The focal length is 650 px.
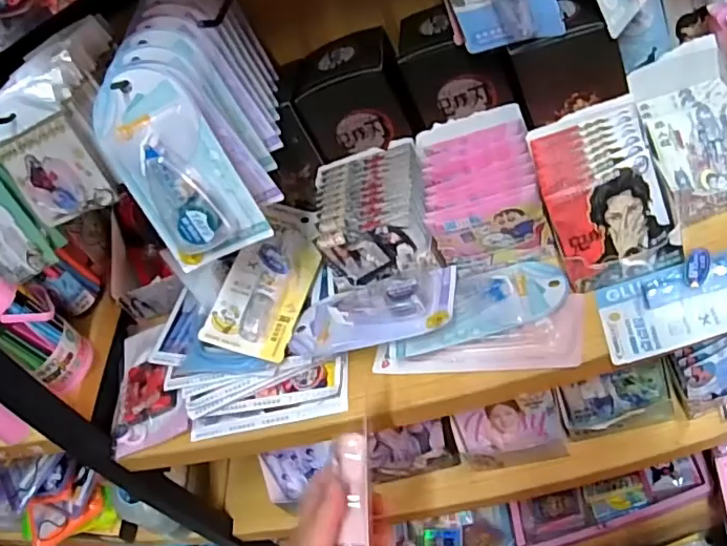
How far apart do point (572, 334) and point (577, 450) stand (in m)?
0.214

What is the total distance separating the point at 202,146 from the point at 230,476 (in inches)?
20.72

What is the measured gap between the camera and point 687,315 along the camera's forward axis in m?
0.419

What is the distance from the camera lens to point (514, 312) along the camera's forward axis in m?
0.477

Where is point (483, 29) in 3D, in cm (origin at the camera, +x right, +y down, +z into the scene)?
(8.4, -17.5, 43.8)

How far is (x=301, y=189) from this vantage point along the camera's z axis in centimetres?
60.2

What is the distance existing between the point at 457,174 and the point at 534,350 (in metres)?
0.153

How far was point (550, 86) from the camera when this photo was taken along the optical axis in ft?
1.510

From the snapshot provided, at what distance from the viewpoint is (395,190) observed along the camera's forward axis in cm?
52.4

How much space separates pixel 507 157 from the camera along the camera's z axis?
50.1cm

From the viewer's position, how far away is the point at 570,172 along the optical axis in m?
0.449

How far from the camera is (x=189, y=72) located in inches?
15.56

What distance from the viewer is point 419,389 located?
0.493 m

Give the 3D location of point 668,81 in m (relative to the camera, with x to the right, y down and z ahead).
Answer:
(0.254, -0.159, 0.481)

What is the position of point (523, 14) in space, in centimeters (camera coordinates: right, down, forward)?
(10.5, -17.4, 40.2)

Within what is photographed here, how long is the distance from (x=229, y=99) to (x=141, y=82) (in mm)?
79
